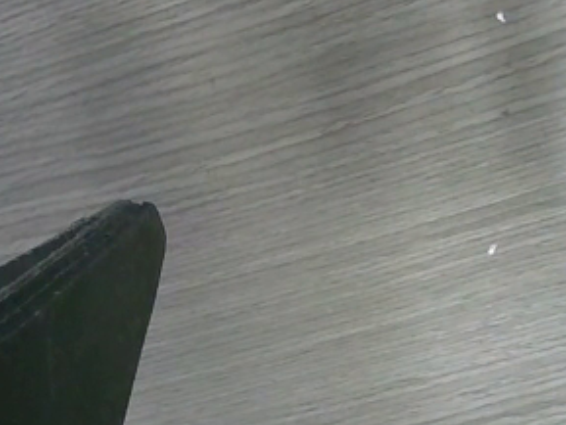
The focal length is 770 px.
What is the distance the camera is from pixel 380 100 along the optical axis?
234mm

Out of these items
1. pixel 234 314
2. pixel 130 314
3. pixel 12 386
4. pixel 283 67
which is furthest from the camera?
pixel 234 314

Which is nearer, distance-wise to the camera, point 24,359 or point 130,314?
point 24,359

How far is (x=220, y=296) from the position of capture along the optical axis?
0.865ft

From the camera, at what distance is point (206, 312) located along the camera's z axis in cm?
26.6

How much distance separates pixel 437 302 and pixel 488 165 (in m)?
0.048

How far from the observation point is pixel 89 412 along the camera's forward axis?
0.408 ft

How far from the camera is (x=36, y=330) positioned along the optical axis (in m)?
0.105

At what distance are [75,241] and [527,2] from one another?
153 millimetres

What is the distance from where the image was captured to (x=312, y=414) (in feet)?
0.879

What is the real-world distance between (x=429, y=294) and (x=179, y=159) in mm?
91

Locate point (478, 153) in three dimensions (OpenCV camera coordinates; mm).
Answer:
(60, -18, 232)

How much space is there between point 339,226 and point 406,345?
0.045 m

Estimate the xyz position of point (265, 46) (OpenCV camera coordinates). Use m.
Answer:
(-0.005, -0.052, 0.237)

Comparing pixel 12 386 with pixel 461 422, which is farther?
pixel 461 422

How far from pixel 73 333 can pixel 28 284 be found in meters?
0.013

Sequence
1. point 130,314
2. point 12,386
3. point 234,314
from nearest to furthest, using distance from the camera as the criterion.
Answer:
point 12,386 < point 130,314 < point 234,314

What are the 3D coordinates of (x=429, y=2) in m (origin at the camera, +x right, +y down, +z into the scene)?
(0.044, -0.063, 0.223)

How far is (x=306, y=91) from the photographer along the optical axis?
238mm

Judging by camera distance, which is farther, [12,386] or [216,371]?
[216,371]

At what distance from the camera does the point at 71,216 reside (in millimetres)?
267

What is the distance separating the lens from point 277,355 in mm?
265

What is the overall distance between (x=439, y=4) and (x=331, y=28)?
3.4 cm
